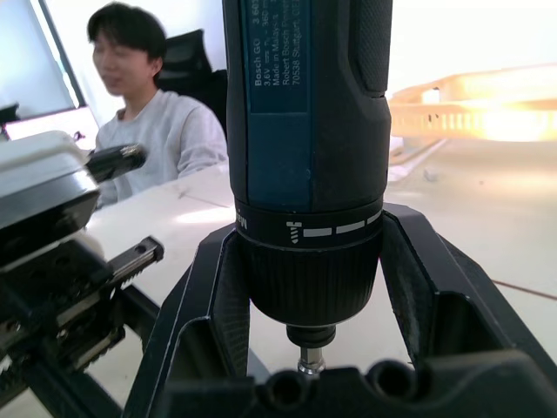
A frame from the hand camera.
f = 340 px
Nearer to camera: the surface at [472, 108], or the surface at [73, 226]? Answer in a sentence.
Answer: Weighing the surface at [472, 108] against the surface at [73, 226] for camera distance, the nearer is the surface at [73, 226].
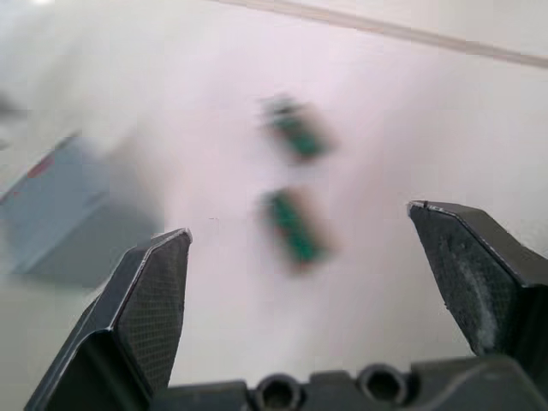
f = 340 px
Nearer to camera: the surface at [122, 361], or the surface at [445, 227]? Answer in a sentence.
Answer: Weighing the surface at [122, 361] against the surface at [445, 227] for camera distance, the nearer is the surface at [122, 361].
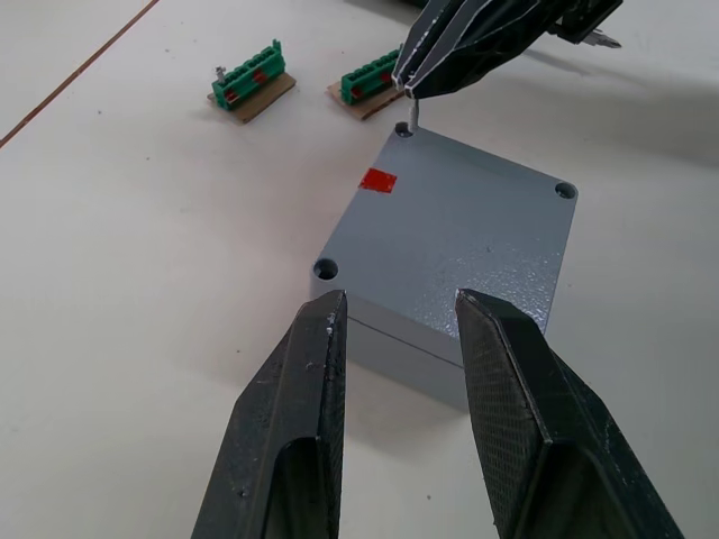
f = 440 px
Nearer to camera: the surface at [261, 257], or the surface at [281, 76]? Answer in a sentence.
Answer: Weighing the surface at [261, 257] against the surface at [281, 76] for camera distance, the nearer is the surface at [261, 257].
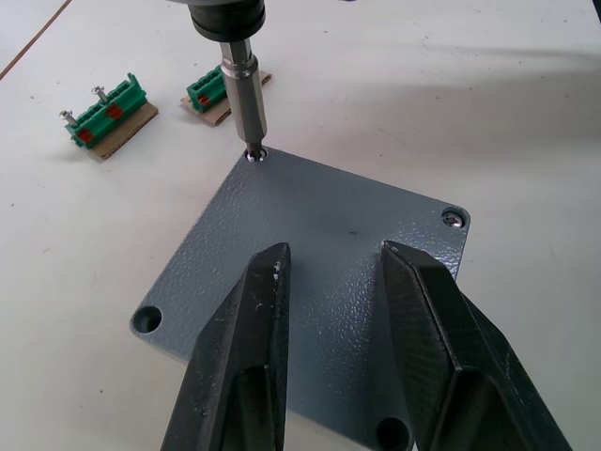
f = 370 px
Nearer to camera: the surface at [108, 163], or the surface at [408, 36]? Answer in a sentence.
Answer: Weighing the surface at [108, 163] against the surface at [408, 36] for camera distance, the nearer is the surface at [108, 163].
